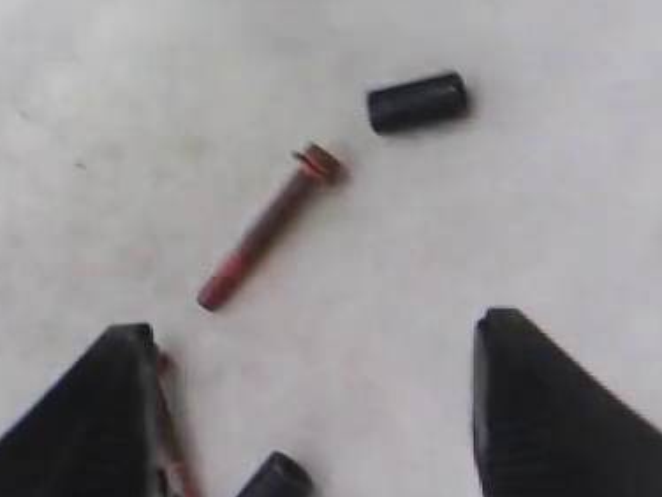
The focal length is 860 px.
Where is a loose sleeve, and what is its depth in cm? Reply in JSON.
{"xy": [419, 103], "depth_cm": 33.6}
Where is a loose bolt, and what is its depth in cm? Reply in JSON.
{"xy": [264, 226], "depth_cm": 34.4}
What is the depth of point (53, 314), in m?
0.373
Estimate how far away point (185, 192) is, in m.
0.375
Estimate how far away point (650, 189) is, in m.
0.295
